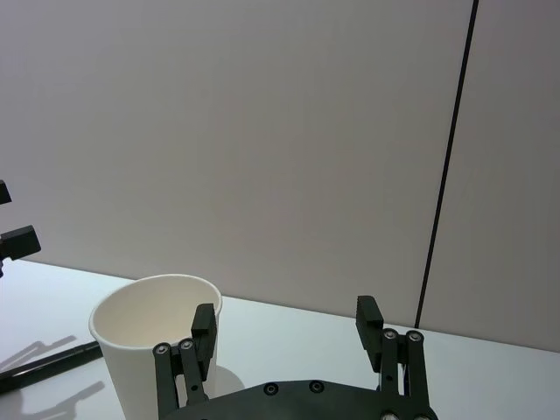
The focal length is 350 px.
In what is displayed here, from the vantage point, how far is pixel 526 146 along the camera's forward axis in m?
0.30

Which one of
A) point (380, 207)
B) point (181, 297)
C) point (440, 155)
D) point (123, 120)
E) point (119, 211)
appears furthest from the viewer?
point (119, 211)

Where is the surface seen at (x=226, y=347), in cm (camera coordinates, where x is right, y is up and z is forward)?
(-5.6, -15.0, 37.5)

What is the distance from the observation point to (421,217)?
0.36 meters

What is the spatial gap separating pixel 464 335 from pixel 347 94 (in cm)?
30.7

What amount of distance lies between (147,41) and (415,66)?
10.82 inches

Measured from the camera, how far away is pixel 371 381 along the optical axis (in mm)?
340

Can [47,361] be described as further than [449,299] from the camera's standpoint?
No

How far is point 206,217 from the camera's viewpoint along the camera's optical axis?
1.426 ft

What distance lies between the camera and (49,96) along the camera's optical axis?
42.9 centimetres

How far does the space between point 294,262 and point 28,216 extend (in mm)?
419

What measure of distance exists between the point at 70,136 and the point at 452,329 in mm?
533

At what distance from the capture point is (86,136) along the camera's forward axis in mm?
439

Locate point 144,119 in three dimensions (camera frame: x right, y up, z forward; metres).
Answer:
(-0.157, 0.107, 0.405)

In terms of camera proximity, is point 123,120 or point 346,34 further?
point 123,120

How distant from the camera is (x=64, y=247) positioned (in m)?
0.53

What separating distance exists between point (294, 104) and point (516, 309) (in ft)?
1.06

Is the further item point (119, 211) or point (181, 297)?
point (119, 211)

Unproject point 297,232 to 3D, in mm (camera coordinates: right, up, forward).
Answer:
(23, -26, 406)

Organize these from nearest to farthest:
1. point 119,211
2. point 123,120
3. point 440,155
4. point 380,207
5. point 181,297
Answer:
point 181,297
point 440,155
point 380,207
point 123,120
point 119,211

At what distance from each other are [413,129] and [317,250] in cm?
17.1

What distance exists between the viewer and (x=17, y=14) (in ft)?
1.30

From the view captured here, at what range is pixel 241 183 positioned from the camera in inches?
15.83
